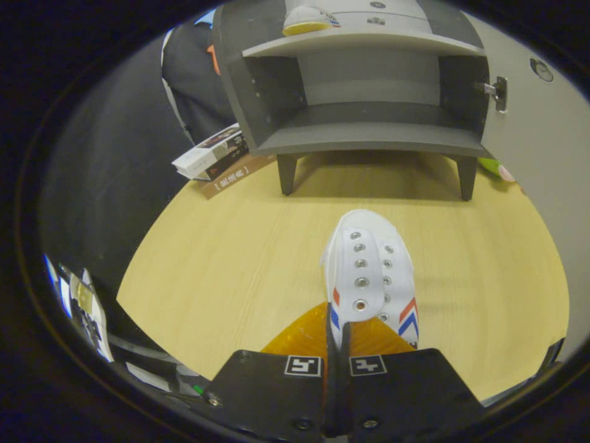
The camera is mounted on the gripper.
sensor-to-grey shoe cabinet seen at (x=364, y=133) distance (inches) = 9.1
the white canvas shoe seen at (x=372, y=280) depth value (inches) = 4.9
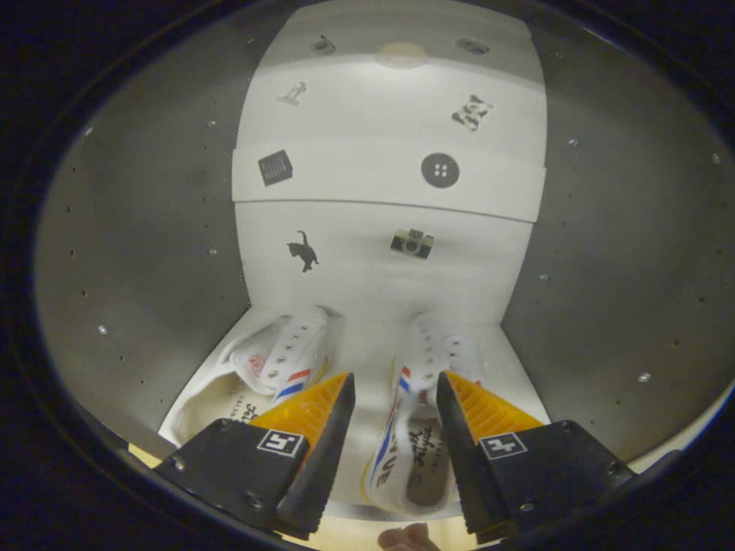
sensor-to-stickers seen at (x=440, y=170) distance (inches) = 8.7
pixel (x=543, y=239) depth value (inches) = 8.4
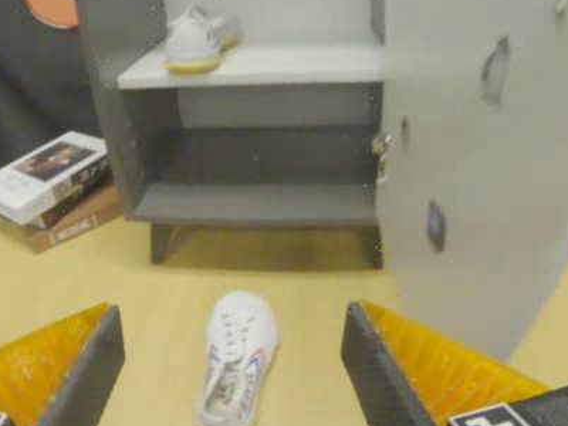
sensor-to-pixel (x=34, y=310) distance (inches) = 23.1
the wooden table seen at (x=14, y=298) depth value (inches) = 23.7
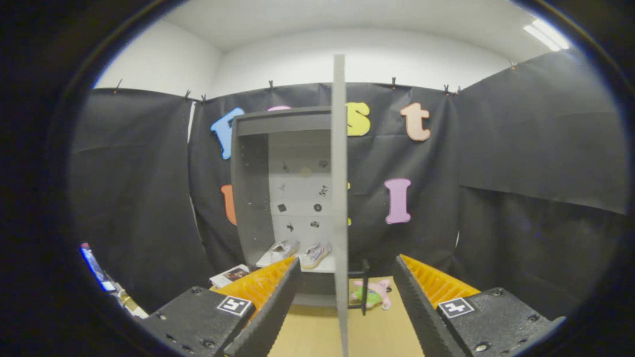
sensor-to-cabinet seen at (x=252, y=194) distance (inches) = 28.1
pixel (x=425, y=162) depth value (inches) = 42.3
